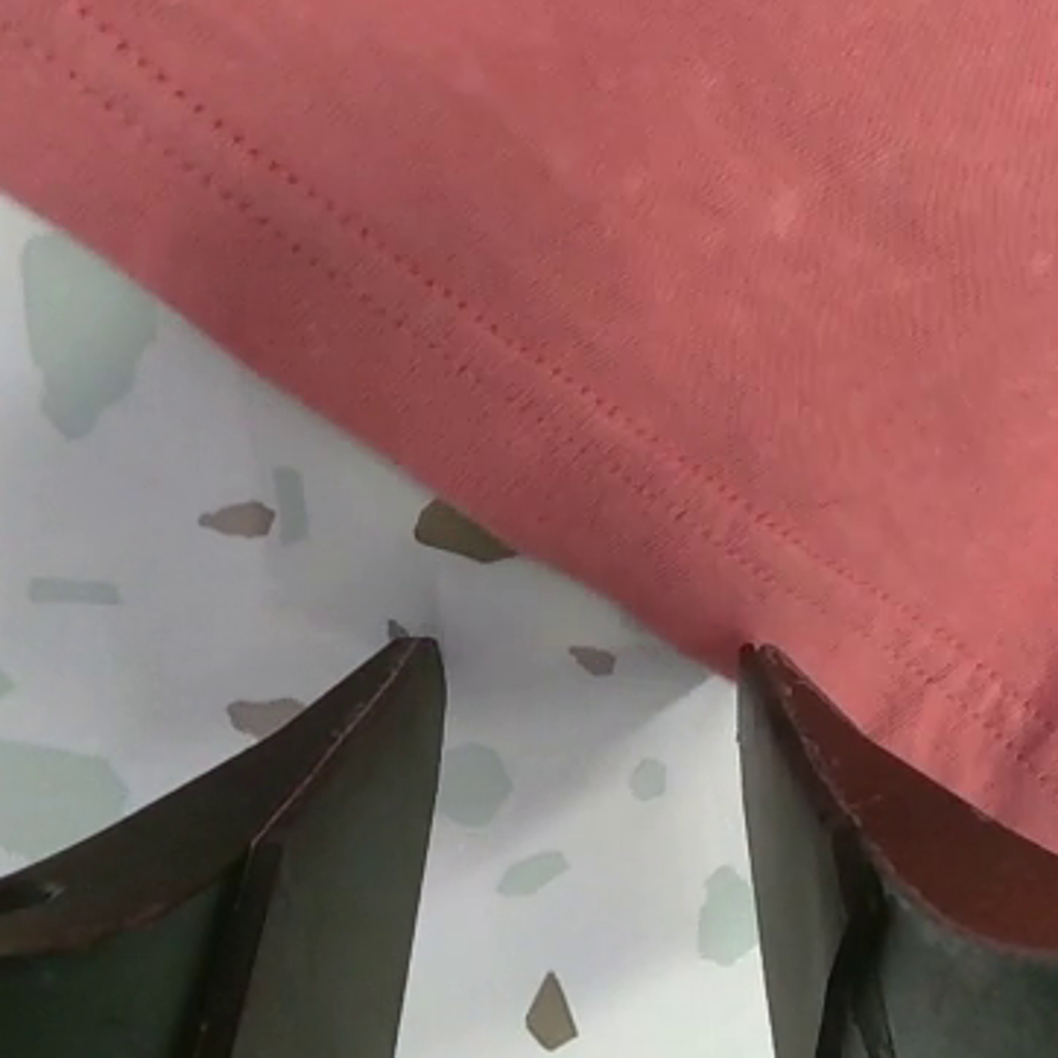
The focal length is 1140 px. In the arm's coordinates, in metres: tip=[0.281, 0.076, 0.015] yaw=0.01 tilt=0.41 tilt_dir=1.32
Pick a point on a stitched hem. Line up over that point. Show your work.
Stitched hem: pixel (609, 469)
Going straight down, the gripper lands at: (583, 633)
Gap right in the picture ≈ 0.003 m
Gap up in the picture ≈ 0.025 m
Picture right, in the arm's axes = (cos(yaw), sin(yaw)) = (cos(0.01), sin(0.01)) = (1.000, 0.010)
Picture up, in the arm's axes = (-sin(yaw), cos(yaw)) = (-0.010, 1.000)
Move = gap right × picture right + gap up × picture up = 0.003 × (1.000, 0.010) + 0.025 × (-0.010, 1.000) = (0.003, 0.025) m
New position = tip + move = (0.281, 0.076) + (0.003, 0.025) = (0.284, 0.101) m
Distance to move = √(0.003² + 0.025²) = 0.025 m
Lined up already (within 0.02 m)? 0.025 ≥ 0.02, so no
